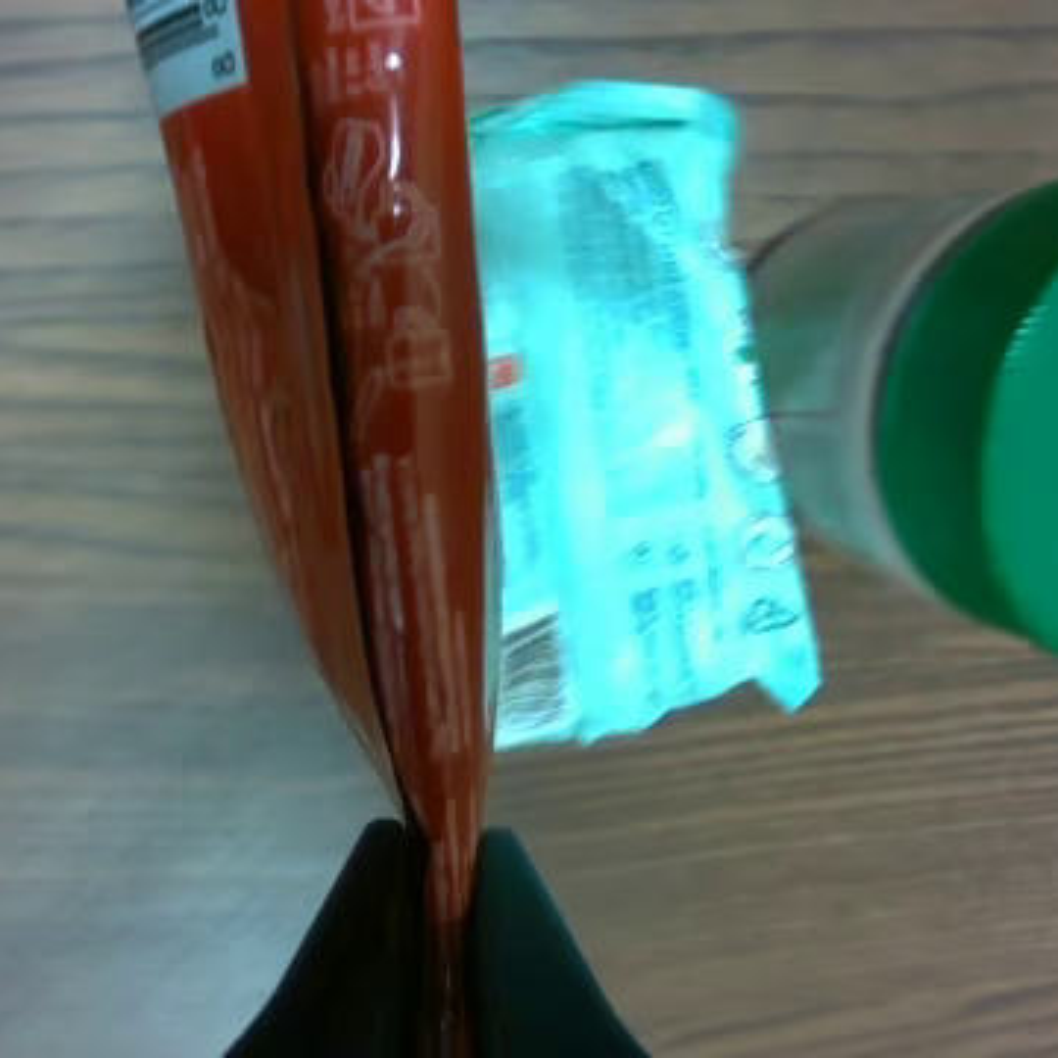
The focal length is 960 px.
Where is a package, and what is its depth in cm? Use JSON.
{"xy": [656, 615], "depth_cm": 17.5}
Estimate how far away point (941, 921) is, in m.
0.23
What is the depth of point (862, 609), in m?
0.21
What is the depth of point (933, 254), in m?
0.14
